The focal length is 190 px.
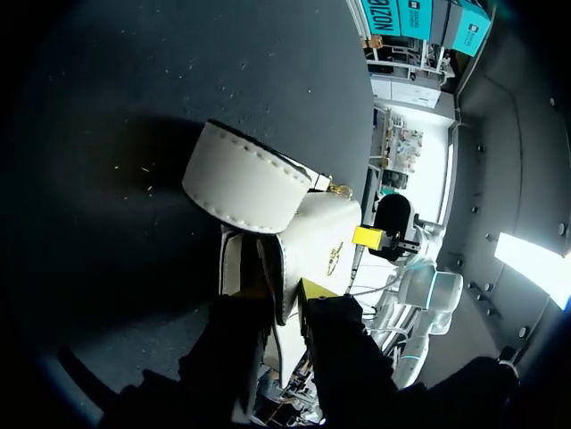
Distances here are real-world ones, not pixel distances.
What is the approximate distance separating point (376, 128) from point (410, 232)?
15.759 ft

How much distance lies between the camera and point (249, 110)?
0.297 ft

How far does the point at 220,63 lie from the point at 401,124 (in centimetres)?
552.9

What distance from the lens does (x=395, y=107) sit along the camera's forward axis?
11.892 ft

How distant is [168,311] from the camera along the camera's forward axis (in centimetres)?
7.1

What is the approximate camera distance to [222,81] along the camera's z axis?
0.069 meters

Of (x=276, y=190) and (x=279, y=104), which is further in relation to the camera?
(x=279, y=104)

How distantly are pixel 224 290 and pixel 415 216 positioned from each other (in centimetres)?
145.9

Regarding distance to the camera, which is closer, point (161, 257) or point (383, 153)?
point (161, 257)

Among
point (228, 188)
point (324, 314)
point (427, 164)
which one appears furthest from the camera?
point (427, 164)

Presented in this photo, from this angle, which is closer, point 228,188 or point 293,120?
point 228,188

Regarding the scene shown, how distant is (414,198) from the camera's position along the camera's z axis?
13.648ft

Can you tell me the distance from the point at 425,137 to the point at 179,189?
5.791 m

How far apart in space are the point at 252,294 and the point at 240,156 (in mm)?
65

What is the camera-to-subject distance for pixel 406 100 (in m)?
3.274

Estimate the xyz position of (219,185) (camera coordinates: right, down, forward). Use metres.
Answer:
(-0.018, -0.008, 0.049)

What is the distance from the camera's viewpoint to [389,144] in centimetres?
412.3

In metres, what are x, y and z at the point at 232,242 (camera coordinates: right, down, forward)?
(-0.028, 0.016, 0.096)

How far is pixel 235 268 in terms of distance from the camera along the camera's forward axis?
0.100 m

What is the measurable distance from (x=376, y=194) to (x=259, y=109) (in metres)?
1.978

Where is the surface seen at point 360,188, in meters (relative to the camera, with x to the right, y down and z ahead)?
(0.243, -0.079, 0.570)

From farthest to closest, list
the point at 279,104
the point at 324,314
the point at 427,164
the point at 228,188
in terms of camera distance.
1. the point at 427,164
2. the point at 279,104
3. the point at 324,314
4. the point at 228,188

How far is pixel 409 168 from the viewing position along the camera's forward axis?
415.9 centimetres
